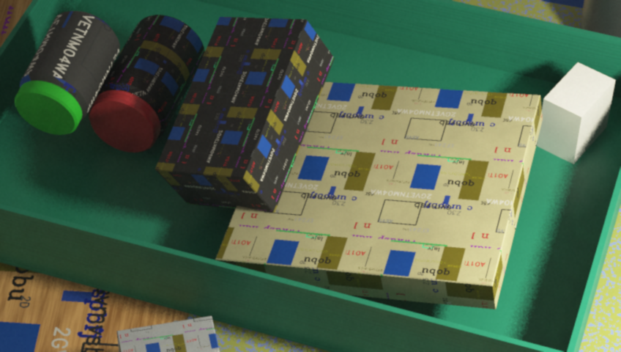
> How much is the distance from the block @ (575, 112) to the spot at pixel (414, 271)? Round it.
Around 26 cm
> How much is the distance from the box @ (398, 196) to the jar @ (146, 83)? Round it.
Around 27 cm
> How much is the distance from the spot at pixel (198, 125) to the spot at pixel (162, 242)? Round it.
Around 12 cm
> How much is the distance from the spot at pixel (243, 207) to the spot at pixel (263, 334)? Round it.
Around 12 cm
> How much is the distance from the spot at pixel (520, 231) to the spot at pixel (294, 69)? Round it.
Around 26 cm
